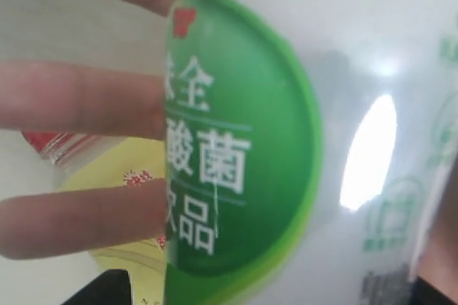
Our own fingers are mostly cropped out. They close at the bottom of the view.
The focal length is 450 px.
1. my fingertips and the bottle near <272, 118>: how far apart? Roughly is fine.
66 mm
